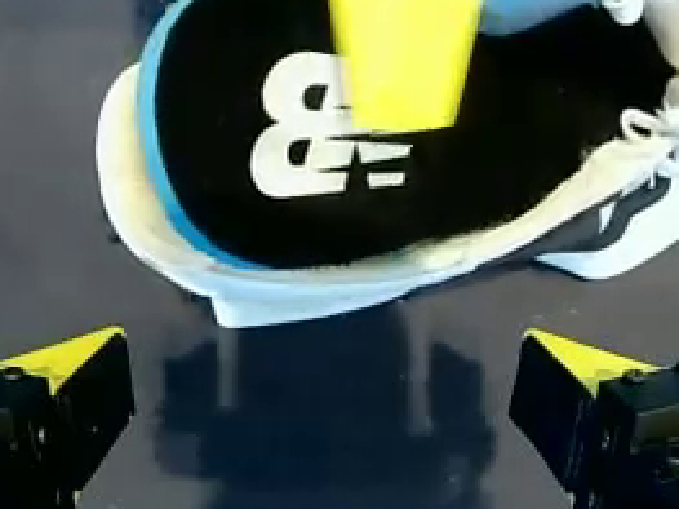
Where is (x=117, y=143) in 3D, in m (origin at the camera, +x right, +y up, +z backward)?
(-0.044, 0.021, -0.100)

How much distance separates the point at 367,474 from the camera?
0.701ft

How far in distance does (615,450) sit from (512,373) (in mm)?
150

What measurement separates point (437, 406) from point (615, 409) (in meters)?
0.147

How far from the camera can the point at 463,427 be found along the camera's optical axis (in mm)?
215

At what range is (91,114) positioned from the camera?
0.725 ft

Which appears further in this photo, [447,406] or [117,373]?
[447,406]

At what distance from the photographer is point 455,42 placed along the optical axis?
0.077 metres

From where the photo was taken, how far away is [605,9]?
4.85 inches

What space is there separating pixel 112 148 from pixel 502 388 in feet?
0.588

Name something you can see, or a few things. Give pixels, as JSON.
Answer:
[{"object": "insole", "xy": [290, 138]}]

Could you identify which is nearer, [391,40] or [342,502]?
[391,40]

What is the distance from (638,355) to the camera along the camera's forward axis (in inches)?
8.56

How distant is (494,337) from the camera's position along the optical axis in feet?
0.714

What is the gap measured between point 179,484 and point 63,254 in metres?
0.111

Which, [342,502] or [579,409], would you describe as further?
[342,502]

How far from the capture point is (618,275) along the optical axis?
0.220 metres

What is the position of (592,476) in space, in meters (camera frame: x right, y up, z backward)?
(0.040, -0.038, -0.076)
